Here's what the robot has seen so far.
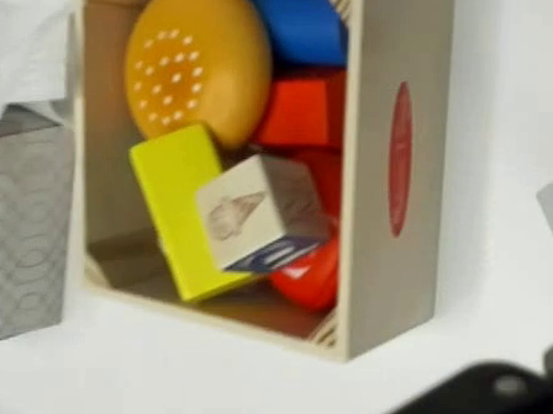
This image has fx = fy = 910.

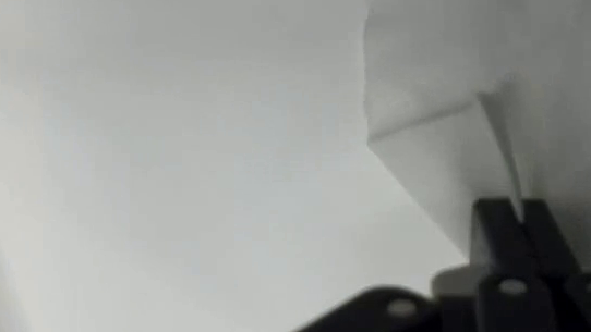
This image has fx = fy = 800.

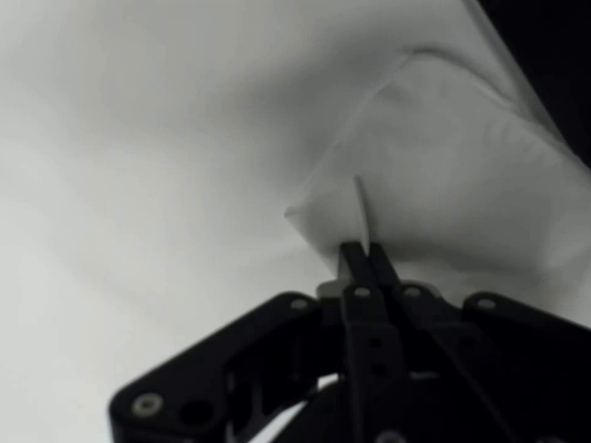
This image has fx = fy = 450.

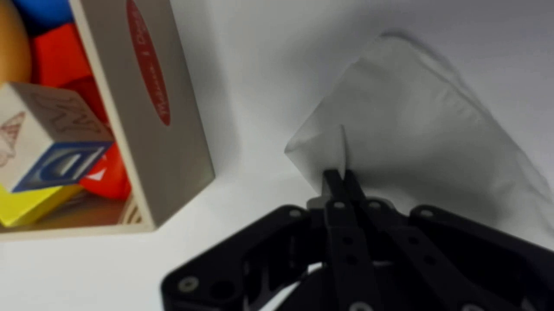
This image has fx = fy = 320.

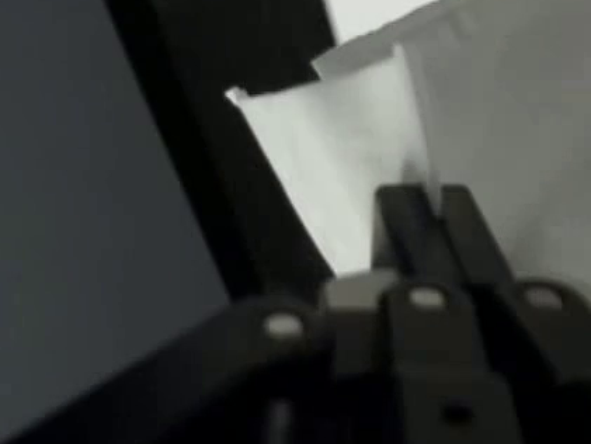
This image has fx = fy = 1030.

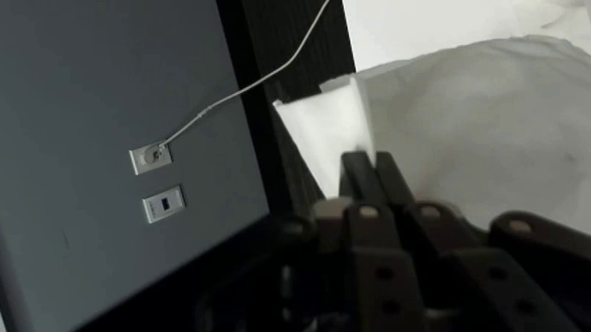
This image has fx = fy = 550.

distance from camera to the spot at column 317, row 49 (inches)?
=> Around 59.6 inches.
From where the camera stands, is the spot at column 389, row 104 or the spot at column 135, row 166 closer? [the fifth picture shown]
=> The spot at column 389, row 104.
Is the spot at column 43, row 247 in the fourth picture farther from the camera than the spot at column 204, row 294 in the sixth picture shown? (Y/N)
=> Y.
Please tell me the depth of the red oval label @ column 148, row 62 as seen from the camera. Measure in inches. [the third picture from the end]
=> Around 5.6 inches.
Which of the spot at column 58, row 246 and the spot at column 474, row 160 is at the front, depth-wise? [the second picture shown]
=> The spot at column 474, row 160.
